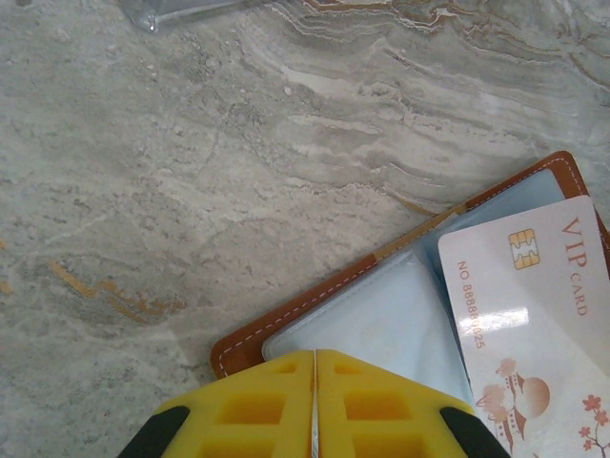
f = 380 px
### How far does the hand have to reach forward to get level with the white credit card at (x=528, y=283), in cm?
2.8 cm

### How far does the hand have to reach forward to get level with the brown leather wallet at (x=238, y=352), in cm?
0.7 cm

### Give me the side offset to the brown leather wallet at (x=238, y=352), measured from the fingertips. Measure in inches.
0.8 in left

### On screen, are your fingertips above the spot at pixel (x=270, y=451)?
yes

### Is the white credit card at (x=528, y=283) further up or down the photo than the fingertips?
up

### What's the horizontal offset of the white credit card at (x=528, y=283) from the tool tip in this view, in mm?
66 mm right

